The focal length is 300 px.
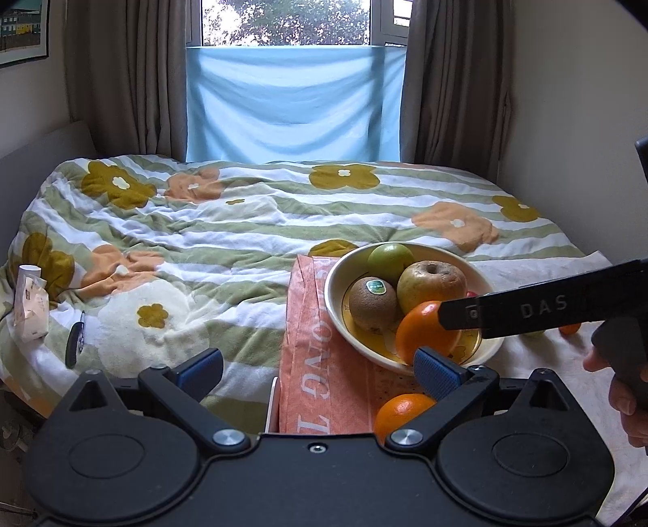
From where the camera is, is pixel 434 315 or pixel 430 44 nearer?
pixel 434 315

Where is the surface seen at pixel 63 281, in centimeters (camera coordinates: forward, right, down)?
(59.2, -67.5, -0.3)

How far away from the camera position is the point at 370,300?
287 millimetres

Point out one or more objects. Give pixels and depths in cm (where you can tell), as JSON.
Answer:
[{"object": "walls", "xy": [579, 101]}, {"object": "bed", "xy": [251, 227], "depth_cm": 84.8}, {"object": "window", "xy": [286, 19]}, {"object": "pale blue cloth", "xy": [292, 101], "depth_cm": 132.7}]

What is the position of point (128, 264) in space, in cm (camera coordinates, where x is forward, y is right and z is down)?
(70.5, -51.2, -4.7)

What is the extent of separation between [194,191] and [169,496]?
1.152 m

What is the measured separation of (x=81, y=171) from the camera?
2.553 feet

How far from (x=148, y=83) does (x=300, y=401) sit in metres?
1.485

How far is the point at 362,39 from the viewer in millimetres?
1158

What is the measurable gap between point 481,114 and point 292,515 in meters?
1.734

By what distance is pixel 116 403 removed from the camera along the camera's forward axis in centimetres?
7.0

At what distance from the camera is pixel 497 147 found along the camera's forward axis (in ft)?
4.174

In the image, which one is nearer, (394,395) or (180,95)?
(394,395)

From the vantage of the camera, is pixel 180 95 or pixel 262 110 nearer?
pixel 180 95

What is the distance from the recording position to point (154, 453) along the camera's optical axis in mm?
51

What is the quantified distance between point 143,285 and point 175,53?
115.9cm

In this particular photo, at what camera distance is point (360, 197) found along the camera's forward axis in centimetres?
97.9

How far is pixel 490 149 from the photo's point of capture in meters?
1.310
